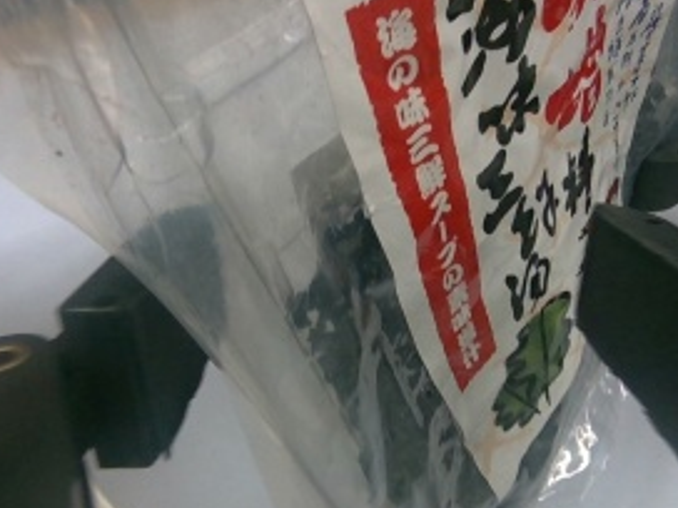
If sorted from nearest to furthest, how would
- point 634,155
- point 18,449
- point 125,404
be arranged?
point 18,449
point 125,404
point 634,155

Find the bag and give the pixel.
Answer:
(253, 215)

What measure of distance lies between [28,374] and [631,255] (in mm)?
89

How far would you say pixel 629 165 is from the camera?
171 mm

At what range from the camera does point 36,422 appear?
6.2cm

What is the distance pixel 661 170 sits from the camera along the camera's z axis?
0.167 meters

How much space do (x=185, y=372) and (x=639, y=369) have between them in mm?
75

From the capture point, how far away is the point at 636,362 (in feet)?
0.279

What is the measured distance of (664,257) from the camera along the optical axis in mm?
79

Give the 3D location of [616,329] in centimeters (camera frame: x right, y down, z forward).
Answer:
(4.7, 1.3, 8.9)

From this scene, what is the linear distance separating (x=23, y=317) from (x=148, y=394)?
0.562 ft

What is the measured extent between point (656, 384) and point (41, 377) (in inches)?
3.44

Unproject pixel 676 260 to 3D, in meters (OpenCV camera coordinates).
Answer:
(0.051, 0.001, 0.078)

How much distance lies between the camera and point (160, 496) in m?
0.178

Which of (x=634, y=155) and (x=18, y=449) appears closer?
(x=18, y=449)

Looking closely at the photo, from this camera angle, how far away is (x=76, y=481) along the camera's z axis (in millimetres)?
56

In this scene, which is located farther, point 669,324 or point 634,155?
point 634,155

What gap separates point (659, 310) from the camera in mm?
80
